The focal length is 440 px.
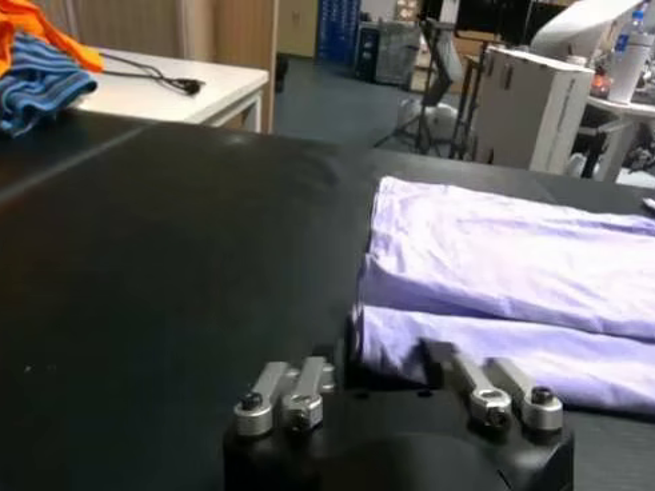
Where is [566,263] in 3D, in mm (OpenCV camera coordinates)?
(205, 15, 358)

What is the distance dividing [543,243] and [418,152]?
122.80 inches

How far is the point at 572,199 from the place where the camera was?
0.504 meters

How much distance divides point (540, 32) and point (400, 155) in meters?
2.539

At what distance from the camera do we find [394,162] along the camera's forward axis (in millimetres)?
562

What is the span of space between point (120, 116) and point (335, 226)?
0.403m

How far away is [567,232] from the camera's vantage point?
0.408 metres

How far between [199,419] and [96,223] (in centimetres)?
22.1

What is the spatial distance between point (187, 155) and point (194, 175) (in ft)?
0.204

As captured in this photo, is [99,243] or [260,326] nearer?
[260,326]

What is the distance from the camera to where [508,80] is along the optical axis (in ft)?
4.859

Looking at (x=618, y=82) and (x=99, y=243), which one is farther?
(x=618, y=82)

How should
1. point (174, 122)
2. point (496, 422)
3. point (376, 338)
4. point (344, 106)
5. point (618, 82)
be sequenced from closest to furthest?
point (496, 422), point (376, 338), point (174, 122), point (618, 82), point (344, 106)

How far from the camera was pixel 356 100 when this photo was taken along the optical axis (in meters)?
4.889

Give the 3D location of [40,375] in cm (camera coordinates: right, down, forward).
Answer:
(-13.8, 6.3, 22.3)

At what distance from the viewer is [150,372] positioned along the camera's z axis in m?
0.230

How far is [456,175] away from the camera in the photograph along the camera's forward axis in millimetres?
538

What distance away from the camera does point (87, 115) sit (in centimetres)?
61.9

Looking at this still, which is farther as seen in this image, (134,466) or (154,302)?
(154,302)

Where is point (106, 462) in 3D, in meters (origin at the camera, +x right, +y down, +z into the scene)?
(-0.090, 0.088, 0.186)

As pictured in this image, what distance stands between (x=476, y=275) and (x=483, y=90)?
5.547 feet

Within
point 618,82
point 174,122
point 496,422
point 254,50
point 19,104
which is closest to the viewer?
point 496,422

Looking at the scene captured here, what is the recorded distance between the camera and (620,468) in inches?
7.36
